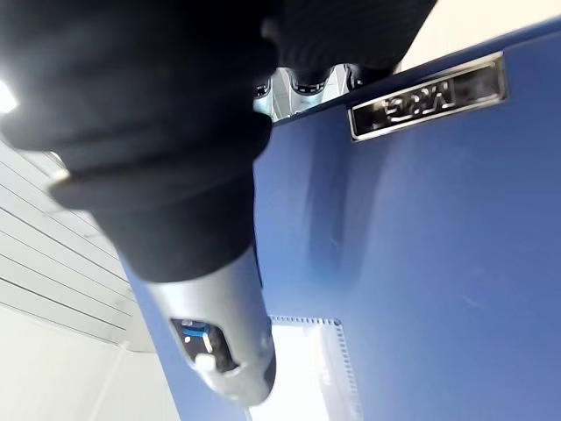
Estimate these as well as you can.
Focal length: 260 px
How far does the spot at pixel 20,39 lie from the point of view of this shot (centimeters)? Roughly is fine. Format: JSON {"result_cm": 4}
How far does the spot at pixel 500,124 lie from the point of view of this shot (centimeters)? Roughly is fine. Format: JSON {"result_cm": 9}
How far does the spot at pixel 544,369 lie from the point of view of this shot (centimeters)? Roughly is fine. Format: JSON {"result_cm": 11}
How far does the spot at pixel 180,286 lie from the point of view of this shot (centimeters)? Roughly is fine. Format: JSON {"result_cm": 8}
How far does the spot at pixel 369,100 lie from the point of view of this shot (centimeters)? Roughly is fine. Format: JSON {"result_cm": 11}
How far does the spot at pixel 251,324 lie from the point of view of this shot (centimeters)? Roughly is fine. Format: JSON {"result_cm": 9}
